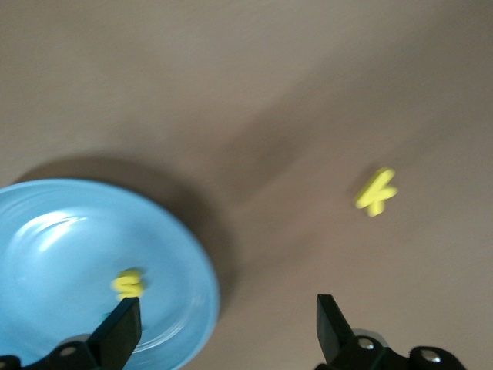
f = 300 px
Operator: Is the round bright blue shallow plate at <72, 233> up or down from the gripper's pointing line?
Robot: Up.
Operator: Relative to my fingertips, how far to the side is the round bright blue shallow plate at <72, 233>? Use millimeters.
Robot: Left: 123 millimeters.
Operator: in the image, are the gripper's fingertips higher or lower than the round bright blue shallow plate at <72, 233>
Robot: Lower.
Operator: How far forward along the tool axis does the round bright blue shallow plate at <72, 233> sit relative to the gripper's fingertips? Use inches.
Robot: Approx. 2.4 inches.
